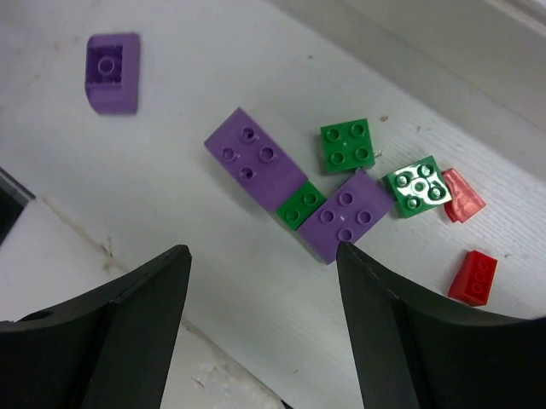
Euclidean distance to the purple lego @ column 257, row 162 from fingertips = 6 centimeters.
lateral correction for the purple brick @ column 113, row 64 = Left: 11 centimeters.
L/R of the square green lego @ column 345, row 141 w.r.t. gripper = Right.
sideways move to the green brick @ column 308, row 199 = Right: 3 centimeters.
the purple brick @ column 113, row 64 depth value = 25 centimeters.
